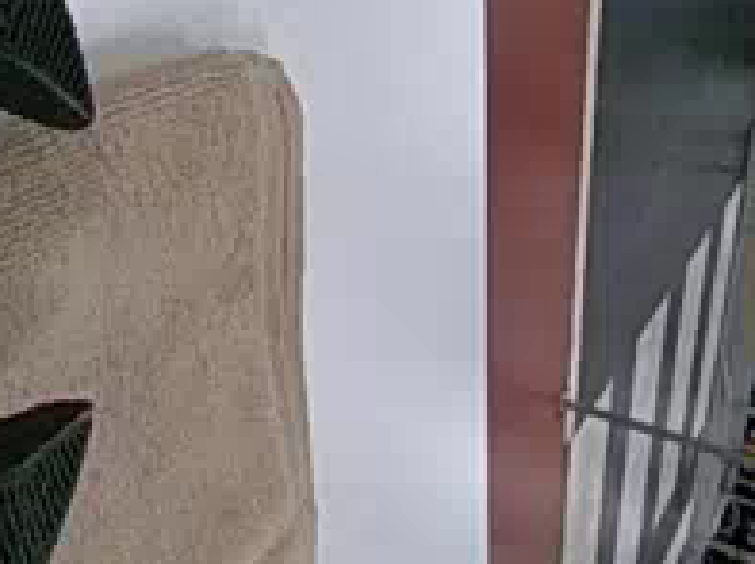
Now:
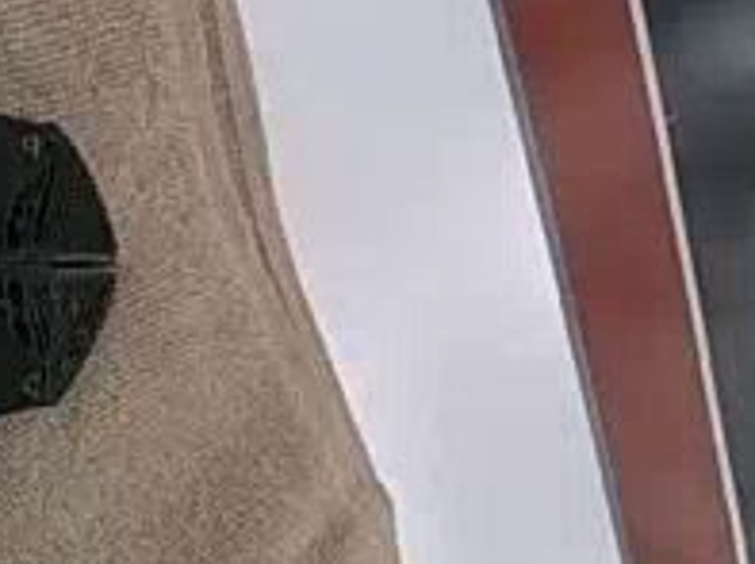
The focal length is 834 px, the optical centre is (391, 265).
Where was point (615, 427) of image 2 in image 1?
[489, 221]
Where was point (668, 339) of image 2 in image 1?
[556, 153]
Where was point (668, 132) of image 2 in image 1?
out of view
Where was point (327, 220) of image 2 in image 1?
out of view
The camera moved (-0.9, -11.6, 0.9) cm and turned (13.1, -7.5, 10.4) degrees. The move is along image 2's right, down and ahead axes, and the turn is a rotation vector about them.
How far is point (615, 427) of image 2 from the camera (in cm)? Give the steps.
Match in image 1: (489, 221)
Lens distortion: small
Without the rotation = (489, 221) rotated by (-13.1, 7.5, -10.4) degrees = (611, 386)
Disparity in y = 386 - 427 = -41 px
Pixels from centre = 386 - 265 = 121 px
Depth = (focal length * move down - pixels from centre * move ahead) / disparity = (834 * (-11.6) - 121 * 0.9) / (-41) = (-9674.4 - 108.9) / (-41) = -9783.3 / (-41) = 238.6 cm
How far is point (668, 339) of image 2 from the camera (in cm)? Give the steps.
Match in image 1: (556, 153)
Lens distortion: small
Without the rotation = (556, 153) rotated by (-13.1, 7.5, -10.4) degrees = (665, 304)
Disparity in y = 304 - 339 = -35 px
Pixels from centre = 304 - 265 = 39 px
Depth = (focal length * move down - pixels from centre * move ahead) / disparity = (834 * (-11.6) - 39 * 0.9) / (-35) = (-9674.4 - 35.1) / (-35) = -9709.5 / (-35) = 277.4 cm
